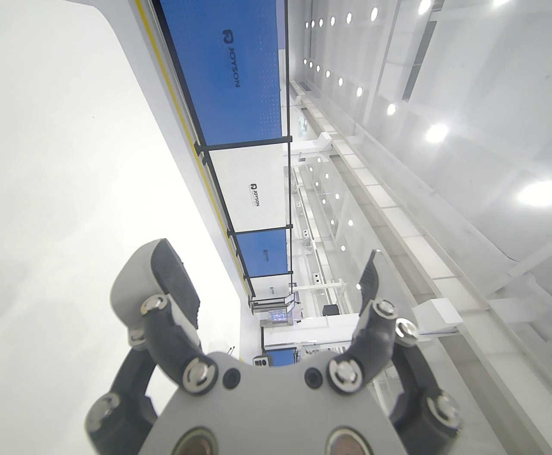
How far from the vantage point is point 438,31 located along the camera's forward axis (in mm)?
2369

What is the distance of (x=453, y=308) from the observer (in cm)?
251.4

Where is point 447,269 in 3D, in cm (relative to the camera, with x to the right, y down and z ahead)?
(262.8, 41.5, 289.3)

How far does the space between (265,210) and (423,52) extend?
10.650 ft

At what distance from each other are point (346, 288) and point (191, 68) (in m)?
5.11

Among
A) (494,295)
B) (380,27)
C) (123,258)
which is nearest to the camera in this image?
(123,258)

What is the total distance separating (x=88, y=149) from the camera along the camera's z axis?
0.23 metres

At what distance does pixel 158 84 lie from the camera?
157.1 cm

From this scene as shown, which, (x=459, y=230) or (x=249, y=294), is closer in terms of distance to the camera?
(x=459, y=230)

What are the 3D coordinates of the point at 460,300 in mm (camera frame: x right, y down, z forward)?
(2583, 805, 2626)

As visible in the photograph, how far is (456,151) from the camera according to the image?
99.67 inches

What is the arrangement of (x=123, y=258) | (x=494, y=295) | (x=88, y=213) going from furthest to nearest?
(x=494, y=295) → (x=123, y=258) → (x=88, y=213)

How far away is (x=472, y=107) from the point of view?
7.052 ft

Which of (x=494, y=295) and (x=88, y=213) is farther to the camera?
(x=494, y=295)

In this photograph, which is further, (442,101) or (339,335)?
(339,335)

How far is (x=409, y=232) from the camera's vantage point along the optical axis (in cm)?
333.5

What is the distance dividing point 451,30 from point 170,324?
13.260ft

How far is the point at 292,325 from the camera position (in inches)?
167.04

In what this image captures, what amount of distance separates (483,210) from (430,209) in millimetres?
737

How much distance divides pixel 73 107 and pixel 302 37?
8.16 m

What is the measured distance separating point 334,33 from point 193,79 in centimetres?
521.6

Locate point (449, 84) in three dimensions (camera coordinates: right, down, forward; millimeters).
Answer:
(2230, -1981, 2364)

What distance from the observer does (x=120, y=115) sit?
29.5 centimetres
